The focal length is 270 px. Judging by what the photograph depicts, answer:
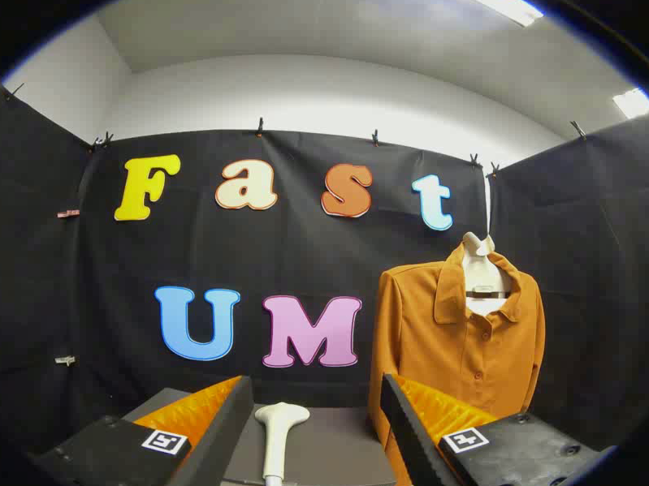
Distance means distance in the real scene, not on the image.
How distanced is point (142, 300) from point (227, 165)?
660 mm

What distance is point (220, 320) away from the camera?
83.8 cm

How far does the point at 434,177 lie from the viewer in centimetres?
112.4

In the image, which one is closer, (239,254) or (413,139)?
(239,254)

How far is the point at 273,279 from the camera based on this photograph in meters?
0.914

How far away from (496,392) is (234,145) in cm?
123.7

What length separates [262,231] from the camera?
937 millimetres

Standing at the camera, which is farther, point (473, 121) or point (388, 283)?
point (473, 121)

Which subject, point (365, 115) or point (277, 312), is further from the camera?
point (365, 115)

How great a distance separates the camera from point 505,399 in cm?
38.0

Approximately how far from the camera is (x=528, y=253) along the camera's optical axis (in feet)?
2.951

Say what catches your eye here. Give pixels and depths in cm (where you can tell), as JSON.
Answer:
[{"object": "grey cabinet", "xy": [313, 468]}, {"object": "pale mannequin form", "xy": [484, 270], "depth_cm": 46.6}, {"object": "orange shirt", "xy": [456, 346], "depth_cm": 41.3}]

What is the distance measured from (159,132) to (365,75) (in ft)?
3.840

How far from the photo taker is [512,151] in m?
1.342

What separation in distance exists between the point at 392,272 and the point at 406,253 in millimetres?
579

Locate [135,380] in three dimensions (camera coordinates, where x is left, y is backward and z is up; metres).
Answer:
(0.739, -0.696, -0.589)

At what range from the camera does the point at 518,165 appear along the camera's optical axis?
39.44 inches

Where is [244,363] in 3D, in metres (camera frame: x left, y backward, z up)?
(0.285, -0.825, -0.489)
